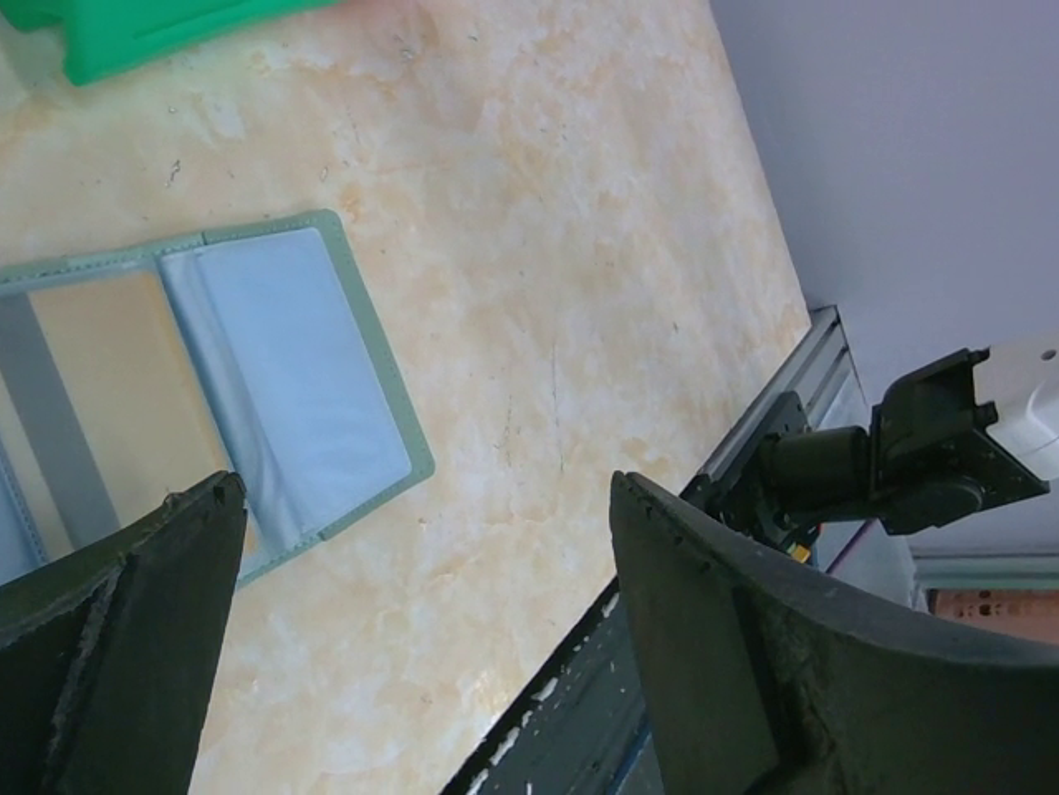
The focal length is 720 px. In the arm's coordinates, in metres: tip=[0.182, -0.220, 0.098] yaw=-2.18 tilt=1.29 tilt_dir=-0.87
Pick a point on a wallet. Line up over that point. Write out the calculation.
Wallet: pixel (50, 388)
Where the gripper would land: (222, 531)
Offset right in the picture: about -0.057 m
Offset up in the picture: about 0.027 m
Picture right, in the arm's axes = (cos(yaw), sin(yaw)) = (cos(-2.18), sin(-2.18)) = (-0.572, -0.820)
Picture up, in the arm's axes = (-sin(yaw), cos(yaw)) = (0.820, -0.572)
Move = offset right * picture right + offset up * picture up = -0.057 * (-0.572, -0.820) + 0.027 * (0.820, -0.572) = (0.055, 0.031) m
New position = tip + move = (0.182, -0.220) + (0.055, 0.031) = (0.237, -0.189) m
Length of the move = sqrt(0.055^2 + 0.031^2) = 0.063 m
Lined up before the move (within 0.02 m)? 0.063 >= 0.02, so no
